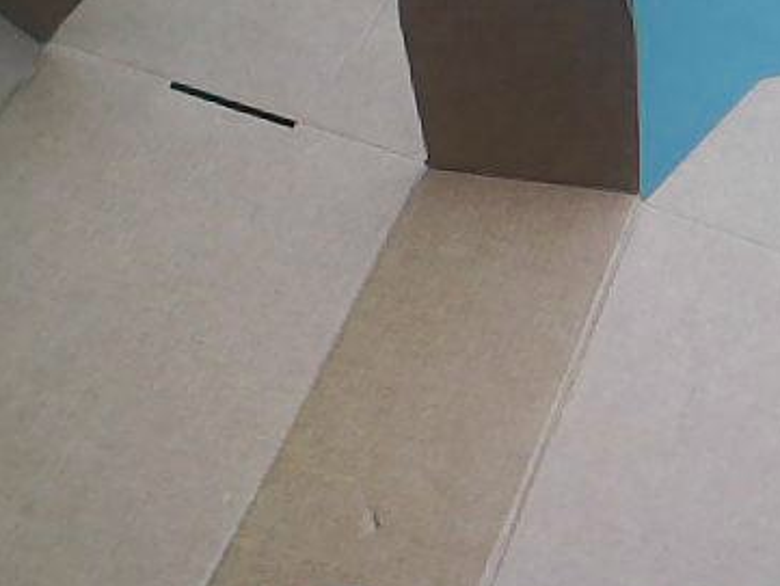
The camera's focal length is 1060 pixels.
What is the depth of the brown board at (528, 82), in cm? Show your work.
Real span ≈ 9.4 cm
Opposite edges: (413, 82), (636, 82)
Apparent span = 636 − 413 = 223 px
Distance = focal length × real span / apparent span = 1060 × 9.4 / 223 = 44.7 cm
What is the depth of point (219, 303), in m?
0.458
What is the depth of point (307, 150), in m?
0.505
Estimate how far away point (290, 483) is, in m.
0.399
